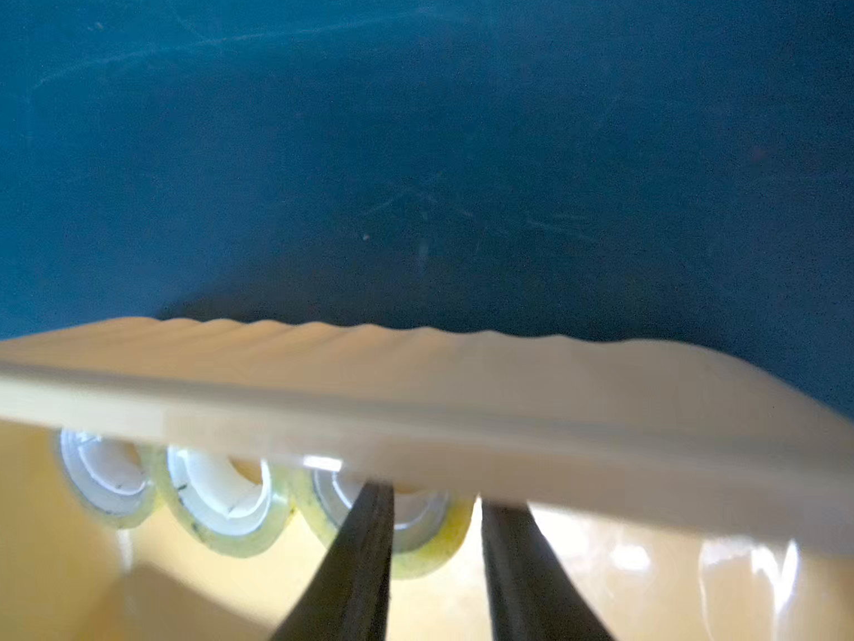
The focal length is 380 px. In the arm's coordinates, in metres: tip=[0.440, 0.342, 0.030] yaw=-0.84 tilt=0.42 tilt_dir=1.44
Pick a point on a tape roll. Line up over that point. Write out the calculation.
Tape roll: at (433, 516)
Spot straight below the gripper: (427, 509)
Gap right in the image ≈ 0.004 m
Gap up in the image ≈ 0.006 m
Image right, in the arm's axes = (cos(yaw), sin(yaw)) = (cos(-0.84), sin(-0.84)) = (0.667, -0.745)
Image up, in the arm's axes = (-sin(yaw), cos(yaw)) = (0.745, 0.667)
Move = gap right × image right + gap up × image up = 0.004 × (0.667, -0.745) + 0.006 × (0.745, 0.667) = (0.007, 0.001) m
New position = tip + move = (0.440, 0.342) + (0.007, 0.001) = (0.447, 0.343) m
Length of the move = √(0.007² + 0.001²) = 0.007 m
Already lined up (within 0.02 m)? 0.007 < 0.02, so yes
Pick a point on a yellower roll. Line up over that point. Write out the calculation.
Yellower roll: at (228, 499)
Spot straight below the gripper: (427, 509)
Gap right in the image ≈ -0.055 m
Gap up in the image ≈ -0.003 m
Image right, in the arm's axes = (cos(yaw), sin(yaw)) = (cos(-0.84), sin(-0.84)) = (0.667, -0.745)
Image up, in the arm's axes = (-sin(yaw), cos(yaw)) = (0.745, 0.667)
Move = gap right × image right + gap up × image up = -0.055 × (0.667, -0.745) + (-0.003) × (0.745, 0.667) = (-0.039, 0.039) m
New position = tip + move = (0.440, 0.342) + (-0.039, 0.039) = (0.401, 0.381) m
Length of the move = √((-0.039)² + 0.039²) = 0.055 m
Already lined up (within 0.02 m)? 0.055 ≥ 0.02, so no
